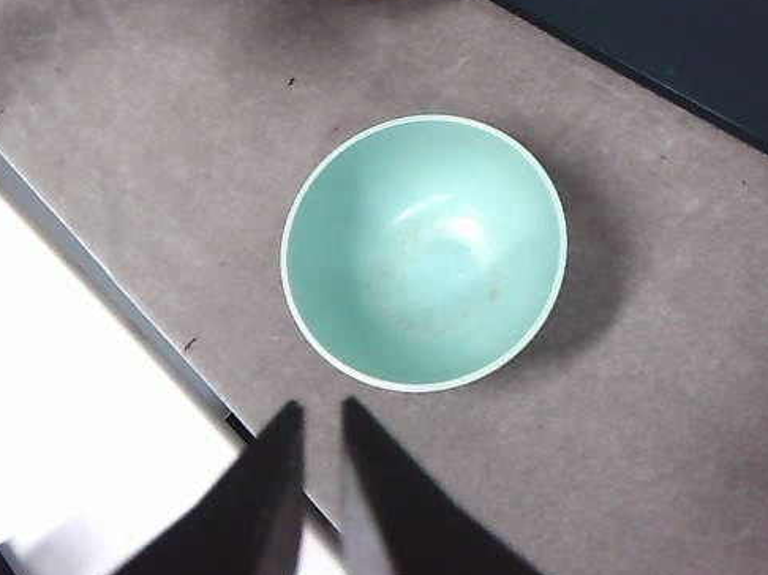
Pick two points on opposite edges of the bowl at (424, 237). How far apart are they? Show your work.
Actual size ≈ 11.9 cm
Edge pixels: (282, 253), (564, 253)
Apparent size = 564 - 282 = 282 px
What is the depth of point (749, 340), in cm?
29.4
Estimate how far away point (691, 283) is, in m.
0.31
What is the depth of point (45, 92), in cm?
46.5
